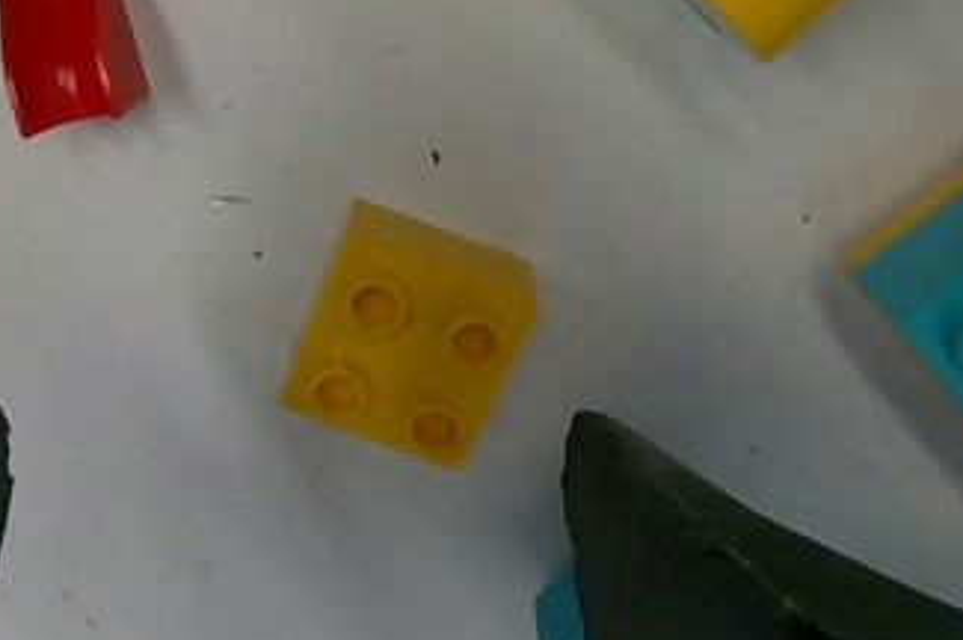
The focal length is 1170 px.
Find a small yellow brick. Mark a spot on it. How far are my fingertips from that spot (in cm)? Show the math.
Where the fingertips would meet: pixel (281, 438), depth ~ 14.9 cm
Small yellow brick: pixel (428, 312), depth ~ 17.6 cm
Forward = object depth - fingertip depth = 17.6 - 14.9 = 2.7 cm
Right of the fingertips ~ 2.1 cm
Down from the fingertips ~ -1.6 cm
Distance = sqrt(forward**2 + right**2 + down**2) = sqrt(2.7**2 + 2.1**2 + (-1.6)**2) = 3.8 cm
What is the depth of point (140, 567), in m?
0.222
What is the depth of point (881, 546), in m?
0.206
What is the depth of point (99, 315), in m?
0.202
